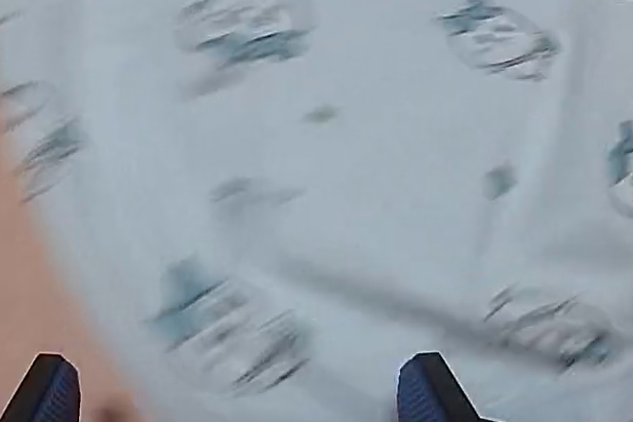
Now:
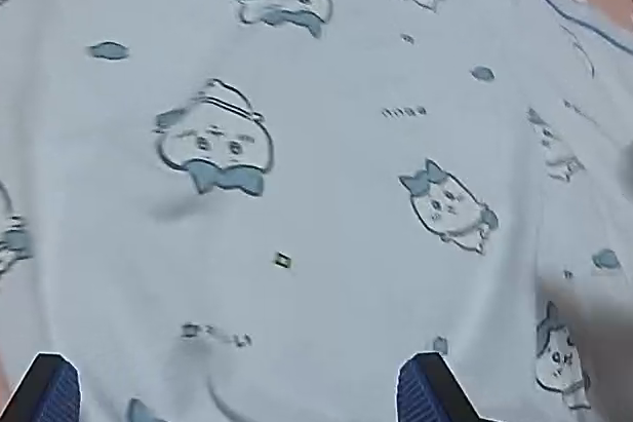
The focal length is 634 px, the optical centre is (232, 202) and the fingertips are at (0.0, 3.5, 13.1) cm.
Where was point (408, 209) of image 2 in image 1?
[453, 47]
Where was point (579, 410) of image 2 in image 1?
out of view
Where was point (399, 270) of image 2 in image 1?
[449, 107]
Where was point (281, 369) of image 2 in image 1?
[336, 212]
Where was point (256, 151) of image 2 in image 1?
[291, 17]
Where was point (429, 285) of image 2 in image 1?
[483, 118]
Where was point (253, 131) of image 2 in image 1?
[286, 0]
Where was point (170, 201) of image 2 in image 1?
[207, 77]
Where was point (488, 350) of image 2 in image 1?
[557, 179]
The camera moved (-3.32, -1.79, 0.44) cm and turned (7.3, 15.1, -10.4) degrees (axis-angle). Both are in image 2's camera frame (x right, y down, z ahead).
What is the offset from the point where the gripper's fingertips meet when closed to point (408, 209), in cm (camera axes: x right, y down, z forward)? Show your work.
Match in image 1: (453, 47)
Lens distortion: too large to triangulate
Depth by eye ≈ 20.2 cm
Right of the camera ≈ 5.8 cm
Down from the camera ≈ 0.2 cm
From the fingertips = (right, down, depth) - fingertips = (5.8, 0.2, 20.2) - (0.0, 3.5, 13.1) = (5.8, -3.3, 7.1) cm
Between the fingers? no
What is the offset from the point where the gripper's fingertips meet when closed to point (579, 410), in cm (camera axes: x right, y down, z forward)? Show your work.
Match in image 1: out of view, so can't triangulate
Depth by eye ≈ 18.4 cm
Right of the camera ≈ 11.8 cm
Down from the camera ≈ 7.1 cm
From the fingertips = (right, down, depth) - fingertips = (11.8, 7.1, 18.4) - (0.0, 3.5, 13.1) = (11.8, 3.6, 5.3) cm
Between the fingers? no
